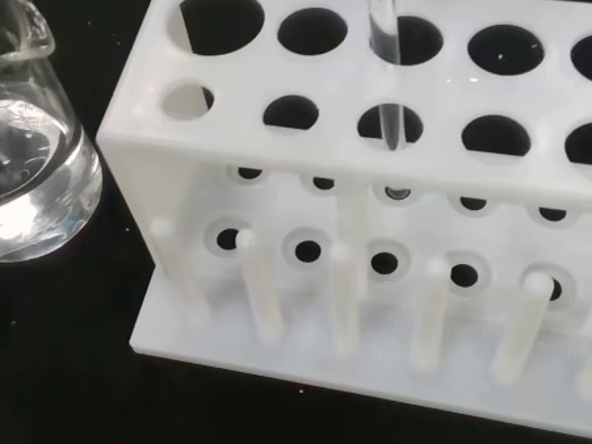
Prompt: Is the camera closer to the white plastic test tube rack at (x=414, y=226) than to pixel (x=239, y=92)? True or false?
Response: false

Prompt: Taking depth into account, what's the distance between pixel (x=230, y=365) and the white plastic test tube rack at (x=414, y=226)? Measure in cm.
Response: approximately 8.4 cm

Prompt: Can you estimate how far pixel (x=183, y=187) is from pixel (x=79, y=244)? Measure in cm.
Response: approximately 5.2 cm

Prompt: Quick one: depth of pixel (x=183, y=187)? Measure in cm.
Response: approximately 29.0 cm

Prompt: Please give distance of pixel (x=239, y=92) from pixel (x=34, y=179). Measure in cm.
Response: approximately 9.2 cm

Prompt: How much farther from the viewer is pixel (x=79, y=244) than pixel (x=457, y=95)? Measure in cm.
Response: approximately 8.7 cm

